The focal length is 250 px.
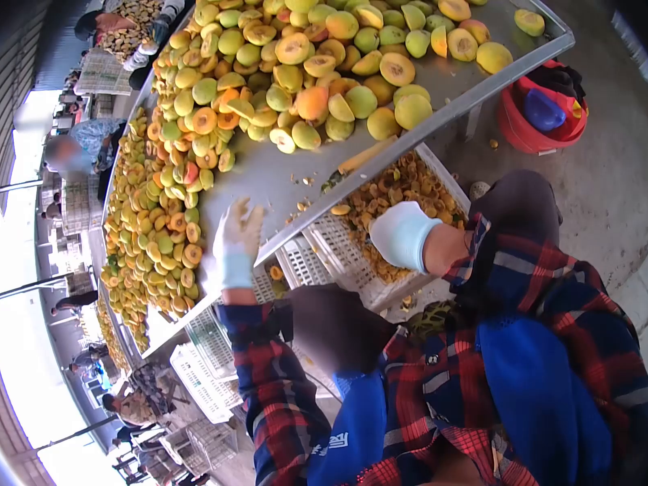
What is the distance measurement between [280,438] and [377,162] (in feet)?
1.280

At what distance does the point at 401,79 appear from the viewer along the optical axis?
1.080 ft

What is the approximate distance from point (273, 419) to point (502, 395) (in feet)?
0.859

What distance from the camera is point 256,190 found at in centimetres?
53.9

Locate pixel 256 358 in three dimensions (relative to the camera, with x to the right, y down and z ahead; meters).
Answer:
(-0.100, 0.171, 0.329)

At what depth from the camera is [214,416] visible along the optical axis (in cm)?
121.9

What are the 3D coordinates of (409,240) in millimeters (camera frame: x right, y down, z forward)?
(102, -3, 284)

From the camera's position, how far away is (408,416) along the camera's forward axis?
0.556ft

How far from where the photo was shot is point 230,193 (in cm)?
58.8

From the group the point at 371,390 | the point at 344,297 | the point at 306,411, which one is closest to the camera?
the point at 371,390

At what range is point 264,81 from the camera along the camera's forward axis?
450 millimetres

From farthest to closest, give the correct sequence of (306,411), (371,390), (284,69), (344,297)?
1. (344,297)
2. (284,69)
3. (306,411)
4. (371,390)

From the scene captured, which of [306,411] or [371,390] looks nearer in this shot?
[371,390]

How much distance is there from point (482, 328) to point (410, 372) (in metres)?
0.094

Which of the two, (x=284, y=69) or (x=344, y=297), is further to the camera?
(x=344, y=297)

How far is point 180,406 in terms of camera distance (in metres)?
2.072

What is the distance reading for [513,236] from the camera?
8.62 inches

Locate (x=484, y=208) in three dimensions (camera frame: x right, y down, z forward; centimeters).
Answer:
(20.4, -4.5, 26.7)

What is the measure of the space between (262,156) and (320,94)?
0.729 feet

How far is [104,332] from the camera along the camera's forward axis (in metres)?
1.940

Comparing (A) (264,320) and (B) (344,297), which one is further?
(B) (344,297)

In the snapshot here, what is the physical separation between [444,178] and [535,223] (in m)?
0.267

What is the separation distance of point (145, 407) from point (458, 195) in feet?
9.132
